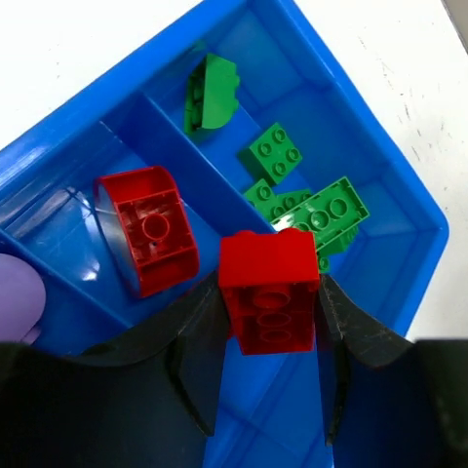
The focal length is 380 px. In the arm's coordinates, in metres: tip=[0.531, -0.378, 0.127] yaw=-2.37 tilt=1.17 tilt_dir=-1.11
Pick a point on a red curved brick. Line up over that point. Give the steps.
Red curved brick: at (149, 229)
Where the gripper would land: (178, 290)
Offset right in the image ≈ -0.031 m
Offset up in the image ≈ 0.027 m
Image right, in the arm's axes = (cos(yaw), sin(yaw)) = (cos(-2.37), sin(-2.37)) = (-0.717, -0.697)
Image up, in the arm's axes = (-sin(yaw), cos(yaw)) = (0.697, -0.717)
Move = offset right × image right + offset up × image up = -0.031 × (-0.717, -0.697) + 0.027 × (0.697, -0.717) = (0.041, 0.002) m
New position = tip + move = (0.531, -0.378) + (0.041, 0.002) = (0.572, -0.376) m
Length of the move = √(0.041² + 0.002²) = 0.041 m
Lined up before moving (within 0.02 m)? 0.041 ≥ 0.02, so no
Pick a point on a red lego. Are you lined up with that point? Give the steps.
Red lego: at (269, 297)
Where the gripper would land: (178, 290)
Offset right in the image ≈ -0.009 m (measured in the arm's xy plane; from this camera angle, the point appears right of the landing spot)
Offset up in the image ≈ -0.006 m
Image right, in the arm's axes = (cos(yaw), sin(yaw)) = (cos(-2.37), sin(-2.37)) = (-0.717, -0.697)
Image up, in the arm's axes = (-sin(yaw), cos(yaw)) = (0.697, -0.717)
Move = offset right × image right + offset up × image up = -0.009 × (-0.717, -0.697) + (-0.006) × (0.697, -0.717) = (0.002, 0.011) m
New position = tip + move = (0.531, -0.378) + (0.002, 0.011) = (0.533, -0.367) m
Length of the move = √(0.002² + 0.011²) = 0.011 m
Lined up (within 0.02 m)? 0.011 < 0.02, so yes
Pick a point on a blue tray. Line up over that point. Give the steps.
Blue tray: at (415, 209)
Where the gripper would land: (178, 290)
Offset right in the image ≈ 0.131 m
Offset up in the image ≈ 0.055 m
Image right, in the arm's axes = (cos(yaw), sin(yaw)) = (cos(-2.37), sin(-2.37)) = (-0.717, -0.697)
Image up, in the arm's axes = (-sin(yaw), cos(yaw)) = (0.697, -0.717)
Move = offset right × image right + offset up × image up = 0.131 × (-0.717, -0.697) + 0.055 × (0.697, -0.717) = (-0.056, -0.131) m
New position = tip + move = (0.531, -0.378) + (-0.056, -0.131) = (0.475, -0.509) m
Length of the move = √((-0.056)² + (-0.131)²) = 0.142 m
Lined up before moving (within 0.02 m)? 0.142 ≥ 0.02, so no
